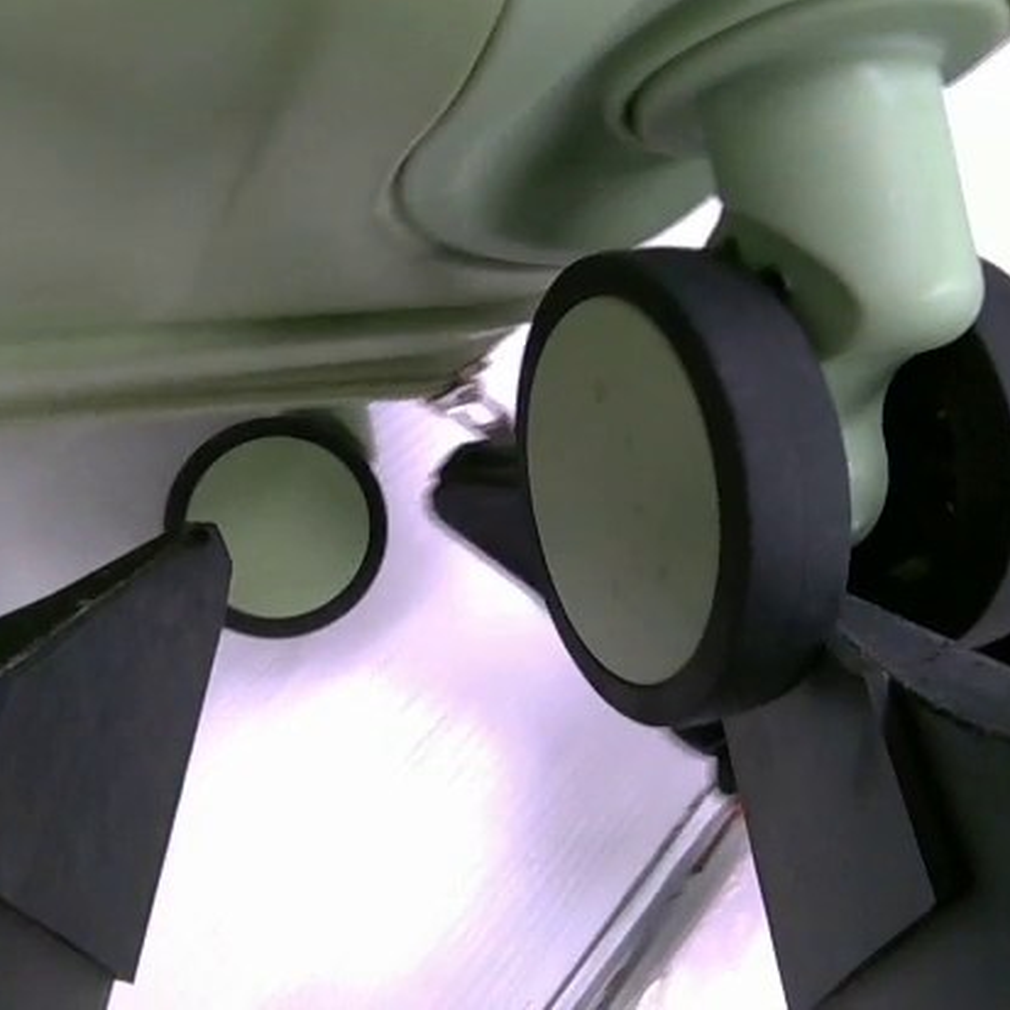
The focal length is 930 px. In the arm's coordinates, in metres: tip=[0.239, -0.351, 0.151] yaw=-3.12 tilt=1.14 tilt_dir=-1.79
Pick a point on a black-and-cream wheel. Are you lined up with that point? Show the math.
Black-and-cream wheel: at (979, 534)
Going straight down, the gripper lands at: (442, 526)
Offset right in the picture ≈ 0.068 m
Offset up in the picture ≈ -0.002 m
Picture right, in the arm's axes = (cos(yaw), sin(yaw)) = (cos(-3.12), sin(-3.12)) = (-1.000, -0.022)
Picture up, in the arm's axes = (-sin(yaw), cos(yaw)) = (0.022, -1.000)
Move = offset right × picture right + offset up × picture up = 0.068 × (-1.000, -0.022) + (-0.002) × (0.022, -1.000) = (-0.068, 0.001) m
Target = tip + move = (0.239, -0.351) + (-0.068, 0.001) = (0.171, -0.350) m
Distance to move = √((-0.068)² + 0.001²) = 0.068 m
Lined up (within 0.02 m)? 0.068 ≥ 0.02, so no
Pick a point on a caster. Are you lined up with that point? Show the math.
Caster: at (287, 490)
Going straight down, the gripper lands at: (442, 526)
Offset right in the picture ≈ 0.008 m (measured in the arm's xy plane; from this camera angle, the point appears left of the landing spot)
Offset up in the picture ≈ 0.021 m
Picture right, in the arm's axes = (cos(yaw), sin(yaw)) = (cos(-3.12), sin(-3.12)) = (-1.000, -0.022)
Picture up, in the arm's axes = (-sin(yaw), cos(yaw)) = (0.022, -1.000)
Move = offset right × picture right + offset up × picture up = 0.008 × (-1.000, -0.022) + 0.021 × (0.022, -1.000) = (-0.008, -0.021) m
Target = tip + move = (0.239, -0.351) + (-0.008, -0.021) = (0.231, -0.372) m
Distance to move = √((-0.008)² + (-0.021)²) = 0.022 m
Lined up (within 0.02 m)? 0.022 ≥ 0.02, so no
